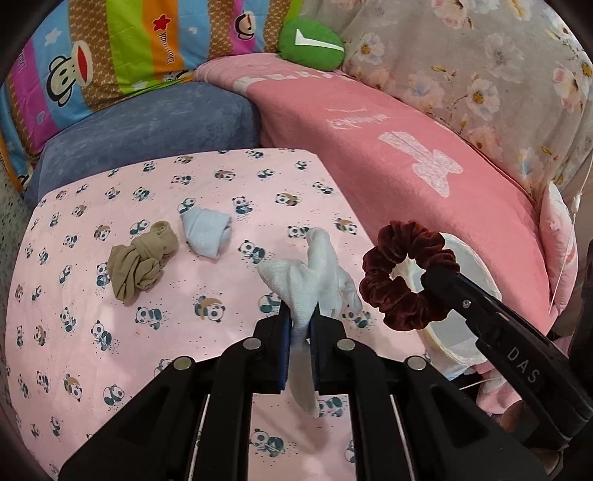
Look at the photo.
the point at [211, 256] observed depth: 24.8 cm.
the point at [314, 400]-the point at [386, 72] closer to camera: The point at [314, 400].
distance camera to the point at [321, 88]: 63.6 cm.
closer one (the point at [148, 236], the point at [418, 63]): The point at [148, 236].
